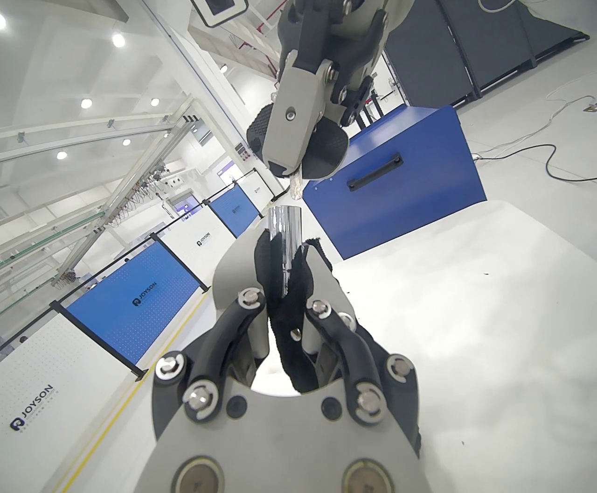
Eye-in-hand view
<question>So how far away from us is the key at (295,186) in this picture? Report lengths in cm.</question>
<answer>That's 13.5 centimeters.</answer>
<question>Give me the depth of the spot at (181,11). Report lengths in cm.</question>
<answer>Roughly 333.2 centimeters.</answer>
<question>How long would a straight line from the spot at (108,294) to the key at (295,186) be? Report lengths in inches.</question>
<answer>Best guess: 126.7 inches.</answer>
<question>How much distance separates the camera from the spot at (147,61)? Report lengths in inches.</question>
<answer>Somewhere near 155.0 inches.</answer>
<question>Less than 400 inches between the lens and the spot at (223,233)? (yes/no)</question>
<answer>Yes</answer>
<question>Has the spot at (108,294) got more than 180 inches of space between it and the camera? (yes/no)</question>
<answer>No</answer>
